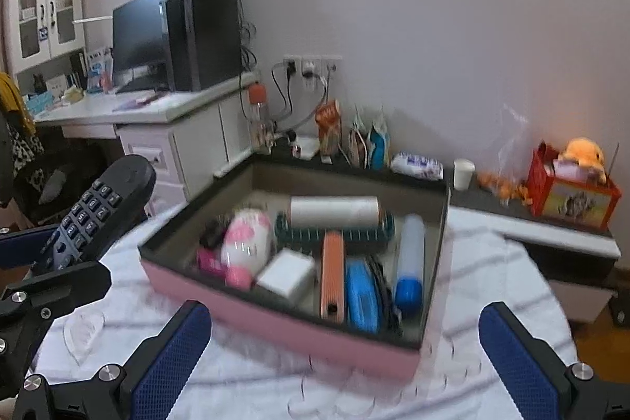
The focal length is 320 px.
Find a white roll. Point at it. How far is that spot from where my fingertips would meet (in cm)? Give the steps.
Where the fingertips would meet: pixel (345, 301), depth ≈ 12.9 cm
White roll: pixel (333, 211), depth ≈ 35.0 cm
Forward = object depth − fingertip depth = 35.0 − 12.9 = 22.1 cm
Right of the fingertips ≈ -1.1 cm
Down from the fingertips ≈ -3.8 cm
Straight-line distance = √(forward² + right² + down²) = √(22.1² + (-1.1)² + (-3.8)²) = 22.5 cm
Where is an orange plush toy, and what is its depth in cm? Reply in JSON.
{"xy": [583, 153], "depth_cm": 83.0}
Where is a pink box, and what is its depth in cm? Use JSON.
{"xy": [286, 326], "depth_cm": 23.5}
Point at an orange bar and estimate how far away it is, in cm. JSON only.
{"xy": [333, 274], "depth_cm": 29.7}
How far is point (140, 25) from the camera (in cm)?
107.6
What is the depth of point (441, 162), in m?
1.18
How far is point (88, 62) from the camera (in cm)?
144.0
